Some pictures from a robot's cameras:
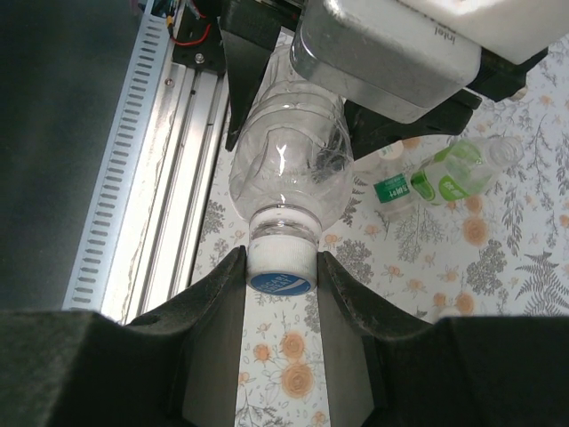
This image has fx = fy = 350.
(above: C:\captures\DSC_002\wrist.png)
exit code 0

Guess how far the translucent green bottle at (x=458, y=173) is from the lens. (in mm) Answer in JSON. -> {"result_mm": 390}
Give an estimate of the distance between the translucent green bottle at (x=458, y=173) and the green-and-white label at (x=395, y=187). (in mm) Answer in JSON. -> {"result_mm": 77}
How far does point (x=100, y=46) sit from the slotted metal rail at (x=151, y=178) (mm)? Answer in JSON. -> {"result_mm": 185}
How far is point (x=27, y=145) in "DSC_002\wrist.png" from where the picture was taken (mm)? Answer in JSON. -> {"result_mm": 408}
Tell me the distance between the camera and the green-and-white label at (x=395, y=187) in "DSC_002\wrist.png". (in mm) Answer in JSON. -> {"result_mm": 442}
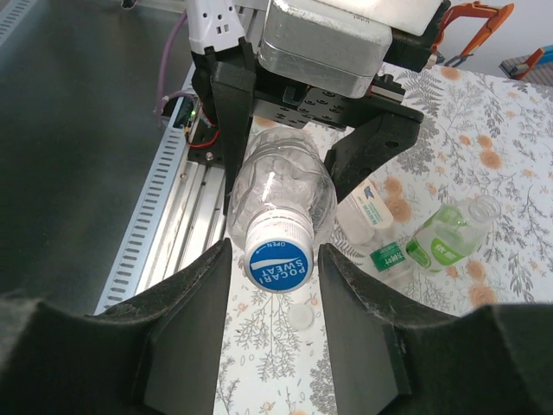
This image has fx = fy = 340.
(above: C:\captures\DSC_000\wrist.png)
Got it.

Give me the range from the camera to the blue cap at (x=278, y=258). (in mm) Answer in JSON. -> {"result_mm": 139}
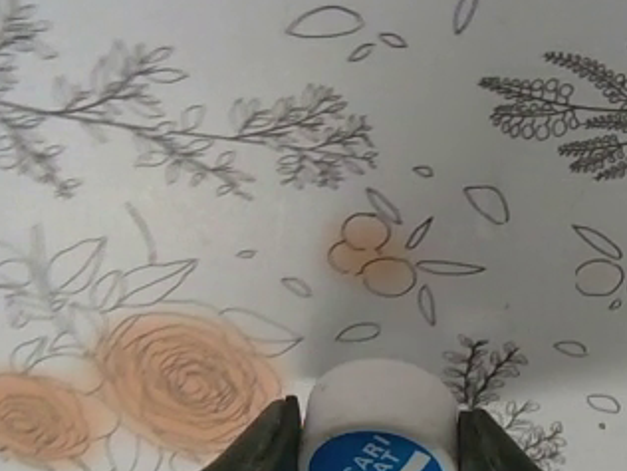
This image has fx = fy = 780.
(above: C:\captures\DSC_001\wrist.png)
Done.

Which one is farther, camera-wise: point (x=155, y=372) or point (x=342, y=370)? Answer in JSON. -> {"result": "point (x=155, y=372)"}
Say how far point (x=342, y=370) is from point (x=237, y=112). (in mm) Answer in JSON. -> {"result_mm": 49}
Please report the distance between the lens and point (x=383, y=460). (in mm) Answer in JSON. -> {"result_mm": 133}
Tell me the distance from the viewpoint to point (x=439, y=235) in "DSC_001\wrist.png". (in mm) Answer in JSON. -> {"result_mm": 134}
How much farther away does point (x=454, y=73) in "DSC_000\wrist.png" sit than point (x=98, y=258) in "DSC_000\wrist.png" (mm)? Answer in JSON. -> {"result_mm": 248}
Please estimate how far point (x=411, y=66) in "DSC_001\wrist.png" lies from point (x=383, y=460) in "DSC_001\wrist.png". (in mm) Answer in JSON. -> {"result_mm": 66}
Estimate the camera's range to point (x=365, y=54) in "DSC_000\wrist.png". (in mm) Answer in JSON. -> {"result_mm": 112}
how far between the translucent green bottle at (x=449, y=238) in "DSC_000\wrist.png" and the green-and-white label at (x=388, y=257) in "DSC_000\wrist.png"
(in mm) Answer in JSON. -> {"result_mm": 81}
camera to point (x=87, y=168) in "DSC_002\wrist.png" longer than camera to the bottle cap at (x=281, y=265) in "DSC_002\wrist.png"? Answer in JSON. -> {"result": true}
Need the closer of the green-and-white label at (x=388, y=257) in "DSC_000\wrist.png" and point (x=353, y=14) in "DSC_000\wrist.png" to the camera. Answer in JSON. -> {"result": "point (x=353, y=14) in \"DSC_000\\wrist.png\""}
